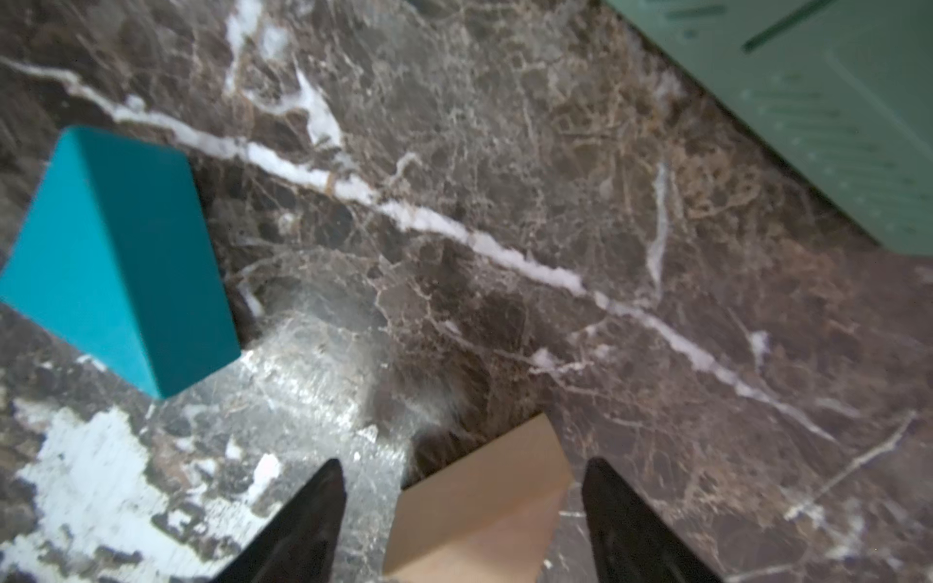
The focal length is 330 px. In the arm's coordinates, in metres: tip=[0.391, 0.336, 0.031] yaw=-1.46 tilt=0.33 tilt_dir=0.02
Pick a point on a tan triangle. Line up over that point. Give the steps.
Tan triangle: pixel (479, 515)
Where the gripper would land: (463, 452)
Offset right in the image ≈ 0.004 m
Offset up in the image ≈ -0.007 m
Image right, in the arm's axes = (cos(yaw), sin(yaw)) = (cos(-1.46), sin(-1.46)) = (0.111, -0.994)
Image up, in the arm's axes = (-sin(yaw), cos(yaw)) = (0.994, 0.111)
Move = offset right · image right + offset up · image up = 0.004 · (0.111, -0.994) + (-0.007) · (0.994, 0.111) = (-0.007, -0.005) m
New position = tip + move = (0.391, 0.336) + (-0.007, -0.005) = (0.384, 0.331) m
Length of the move = √((-0.007)² + (-0.005)²) = 0.009 m
Lined up before moving (within 0.02 m)? 0.009 < 0.02, so yes
